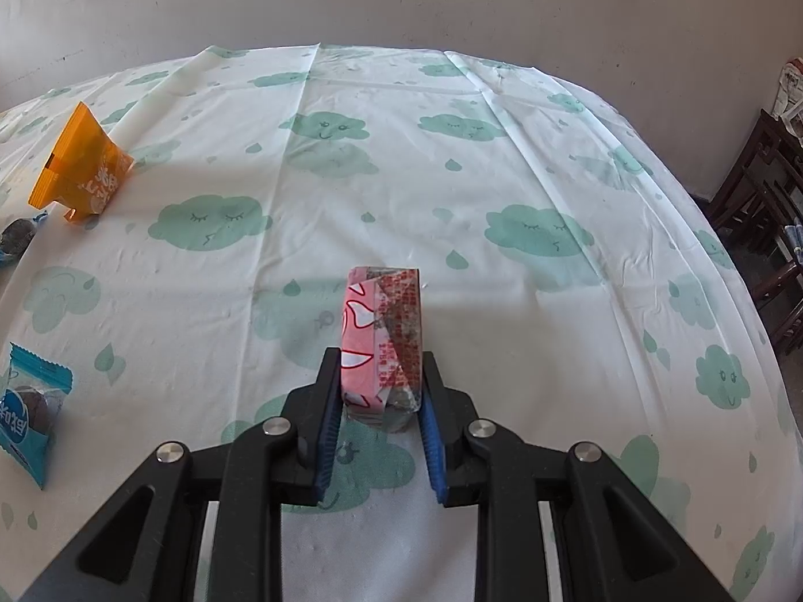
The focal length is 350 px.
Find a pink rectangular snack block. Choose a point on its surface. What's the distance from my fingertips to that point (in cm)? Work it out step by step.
Where the fingertips would meet: at (378, 364), depth ≈ 12.9 cm
Pink rectangular snack block: at (380, 337), depth ≈ 10.4 cm
Ahead = object depth - fingertip depth = 10.4 - 12.9 = -2.5 cm
Right of the fingertips ≈ 0.1 cm
Down from the fingertips ≈ -1.5 cm
Distance = √(ahead² + right² + down²) = √((-2.5)² + 0.1² + (-1.5)²) = 2.9 cm
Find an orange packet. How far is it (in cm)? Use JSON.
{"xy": [83, 171], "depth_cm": 15.3}
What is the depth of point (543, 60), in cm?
92.8
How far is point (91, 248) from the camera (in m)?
0.16
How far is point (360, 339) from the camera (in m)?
0.10
